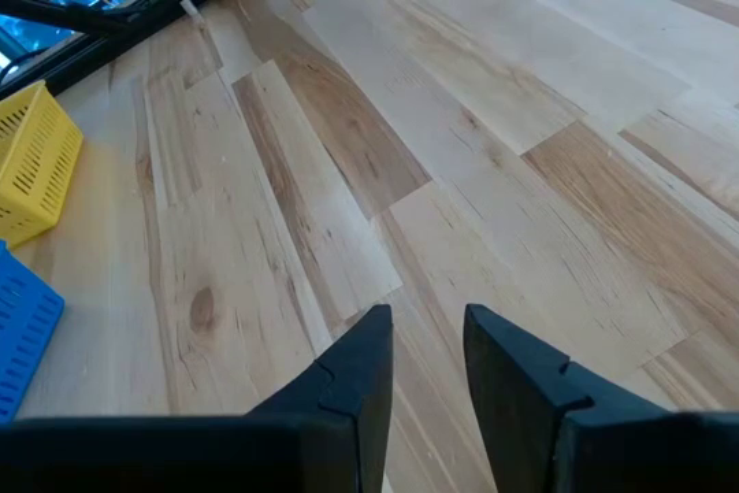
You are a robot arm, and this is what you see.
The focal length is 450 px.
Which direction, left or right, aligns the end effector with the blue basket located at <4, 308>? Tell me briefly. Hmm, left.
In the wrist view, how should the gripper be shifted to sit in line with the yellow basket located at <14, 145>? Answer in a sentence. Slide 0.311m to the left and 0.008m up.
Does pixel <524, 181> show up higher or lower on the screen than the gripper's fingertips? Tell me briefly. In the photo, pixel <524, 181> appears higher than the gripper's fingertips.
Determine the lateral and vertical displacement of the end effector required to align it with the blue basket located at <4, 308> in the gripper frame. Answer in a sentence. It's 0.242m to the left and 0.072m down in the gripper's frame.
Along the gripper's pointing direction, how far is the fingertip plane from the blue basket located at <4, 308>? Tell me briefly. 0.138m or so.
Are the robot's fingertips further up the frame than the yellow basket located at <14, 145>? No.
